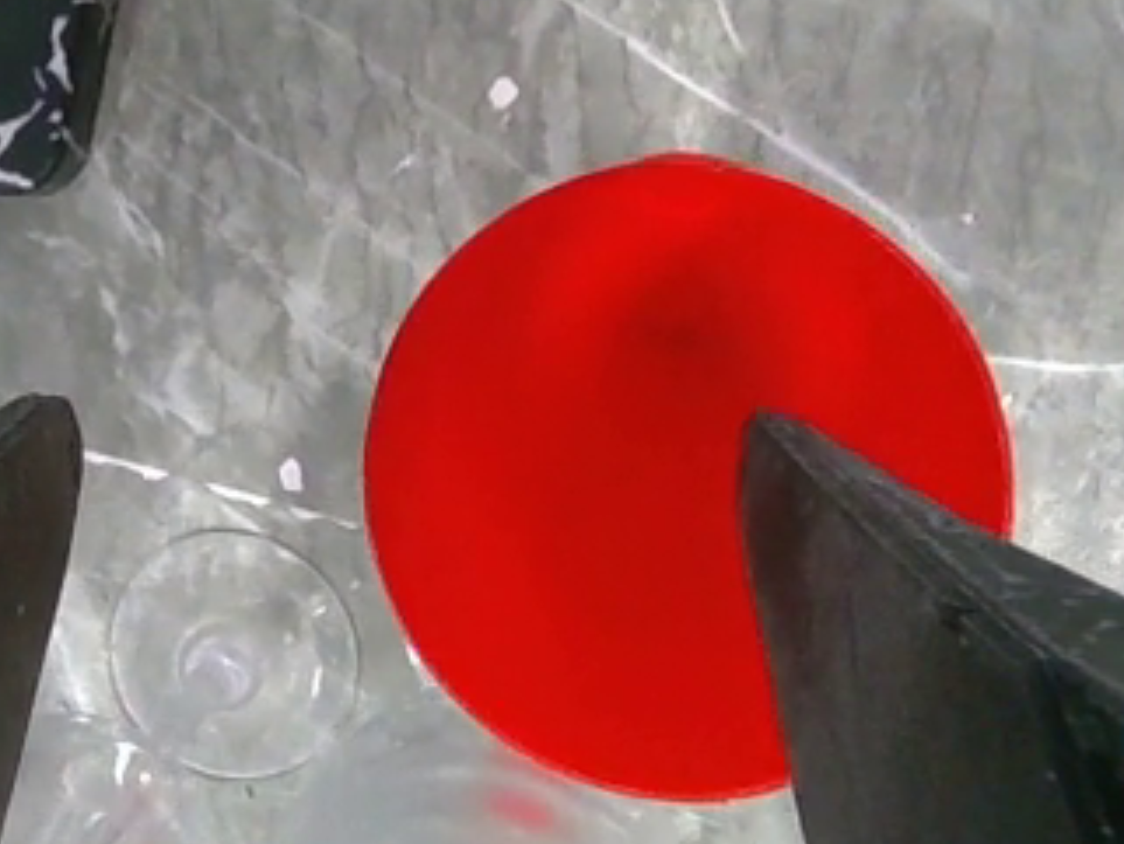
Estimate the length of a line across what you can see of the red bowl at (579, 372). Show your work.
Physical size ≈ 8.1 cm
Edges: (460, 699), (873, 233)
Size in pixels = √((873 - 460)² + (699 - 233)²) = 623 px
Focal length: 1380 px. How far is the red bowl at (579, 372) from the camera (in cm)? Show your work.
Depth = focal length · physical size / size in pixels = 1380 · 8.1 / 623 = 17.9 cm
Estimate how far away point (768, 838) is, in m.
0.345
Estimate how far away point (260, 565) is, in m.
0.360
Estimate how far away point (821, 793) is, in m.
0.118
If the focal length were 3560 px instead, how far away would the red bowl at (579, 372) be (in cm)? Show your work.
Depth = focal length · physical size / size in pixels = 3560 · 8.1 / 623 = 46.3 cm
